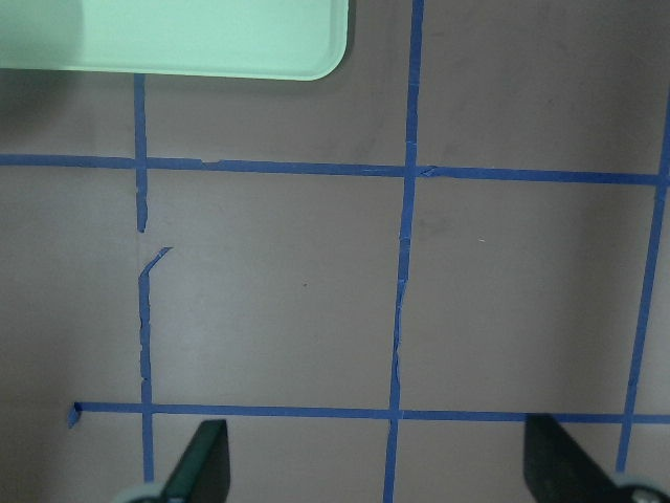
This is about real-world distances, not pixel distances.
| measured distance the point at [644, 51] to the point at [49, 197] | 55.2 cm |
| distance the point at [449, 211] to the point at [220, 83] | 23.6 cm |
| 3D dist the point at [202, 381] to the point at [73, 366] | 12.4 cm |
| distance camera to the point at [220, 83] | 42.9 cm |
